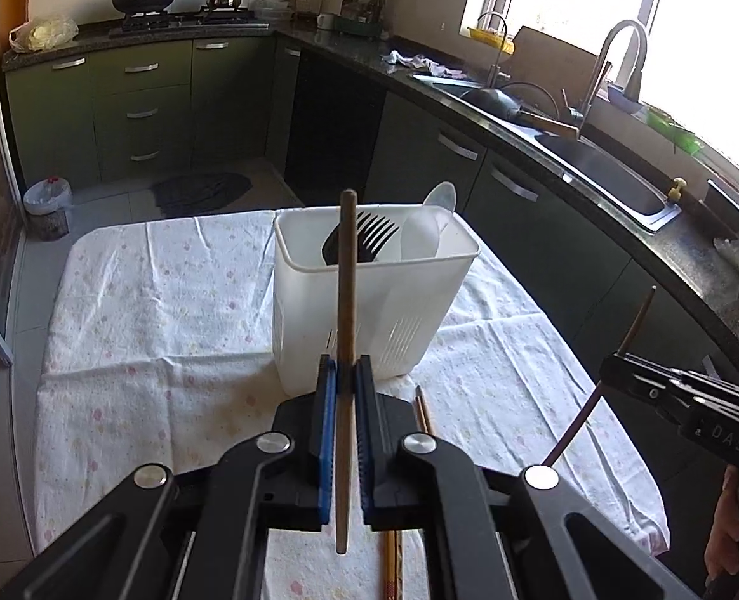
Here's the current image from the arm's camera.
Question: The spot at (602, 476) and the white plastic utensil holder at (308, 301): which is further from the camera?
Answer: spot at (602, 476)

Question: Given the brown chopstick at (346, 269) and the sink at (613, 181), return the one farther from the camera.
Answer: sink

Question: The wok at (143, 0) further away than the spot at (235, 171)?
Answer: no

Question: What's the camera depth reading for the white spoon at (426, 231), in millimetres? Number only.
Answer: 312

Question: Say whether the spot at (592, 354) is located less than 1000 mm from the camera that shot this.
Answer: yes

